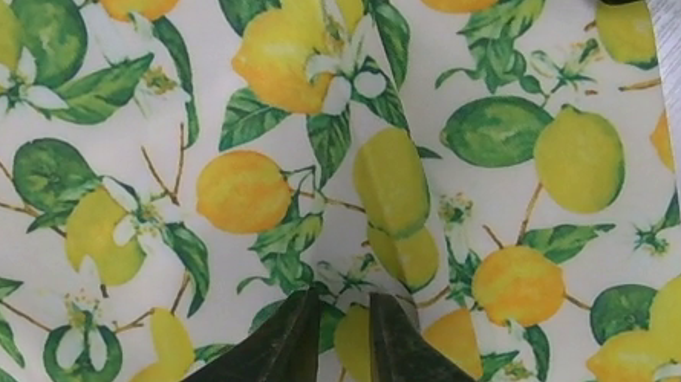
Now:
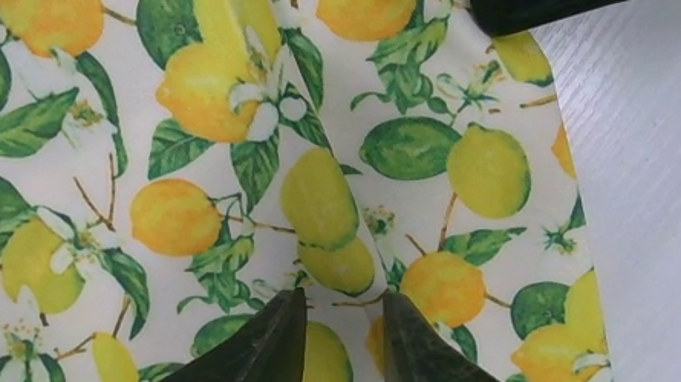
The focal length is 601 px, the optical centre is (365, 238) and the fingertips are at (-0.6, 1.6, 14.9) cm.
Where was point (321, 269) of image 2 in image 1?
[387, 256]
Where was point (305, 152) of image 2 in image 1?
[378, 131]
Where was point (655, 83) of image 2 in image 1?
out of view
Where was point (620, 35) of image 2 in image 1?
out of view
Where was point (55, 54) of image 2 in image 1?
[133, 18]
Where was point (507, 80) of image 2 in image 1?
[606, 60]
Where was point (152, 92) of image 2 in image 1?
[228, 60]
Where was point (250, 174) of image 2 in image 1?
[325, 147]
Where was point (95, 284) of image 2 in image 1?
[156, 259]
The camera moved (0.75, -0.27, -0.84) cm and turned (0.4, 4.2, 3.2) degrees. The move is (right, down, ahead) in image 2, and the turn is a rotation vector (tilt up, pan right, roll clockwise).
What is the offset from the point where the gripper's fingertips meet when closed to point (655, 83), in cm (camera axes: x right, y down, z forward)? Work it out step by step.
Same point in image 1: out of view, so can't triangulate
Depth ≈ 15.3 cm
Right of the camera = (x − centre x) × depth / focal length = (655 − 365) × 15.3 / 601 = 7.4 cm
Down from the camera = (y − centre y) × depth / focal length = (83 − 238) × 15.3 / 601 = -3.9 cm
From the fingertips = (right, down, depth) − fingertips = (7.4, -3.9, 15.3) − (-0.6, 1.6, 14.9) = (8.0, -5.5, 0.4) cm
Between the fingers? no
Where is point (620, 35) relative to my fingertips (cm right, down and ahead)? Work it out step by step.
Same point in image 1: out of view, so can't triangulate
Depth ≈ 14.9 cm
Right of the camera = (x − centre x) × depth / focal length = (620 − 365) × 14.9 / 601 = 6.3 cm
Down from the camera = (y − centre y) × depth / focal length = (35 − 238) × 14.9 / 601 = -5.0 cm
From the fingertips = (right, down, depth) − fingertips = (6.3, -5.0, 14.9) − (-0.6, 1.6, 14.9) = (6.9, -6.6, 0.0) cm
Between the fingers? no
